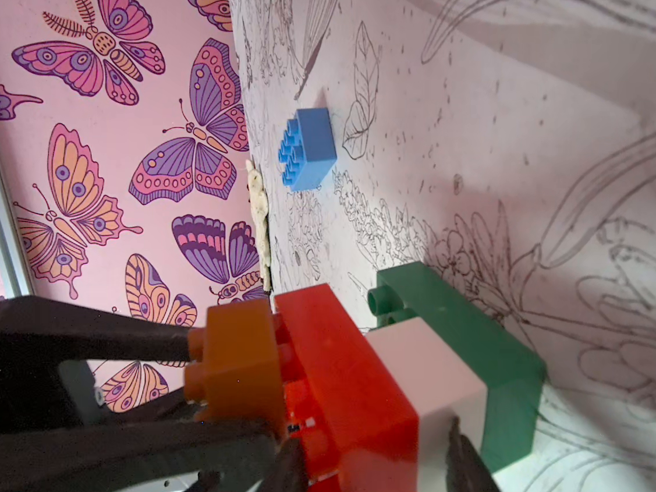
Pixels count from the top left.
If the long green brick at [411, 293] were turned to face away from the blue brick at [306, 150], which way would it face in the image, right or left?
Right.
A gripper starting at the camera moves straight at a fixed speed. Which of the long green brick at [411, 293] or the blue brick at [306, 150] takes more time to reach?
The blue brick.
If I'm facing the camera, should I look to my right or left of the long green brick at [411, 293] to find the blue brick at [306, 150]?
Right.
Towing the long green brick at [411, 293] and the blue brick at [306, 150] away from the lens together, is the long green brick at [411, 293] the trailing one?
Yes.
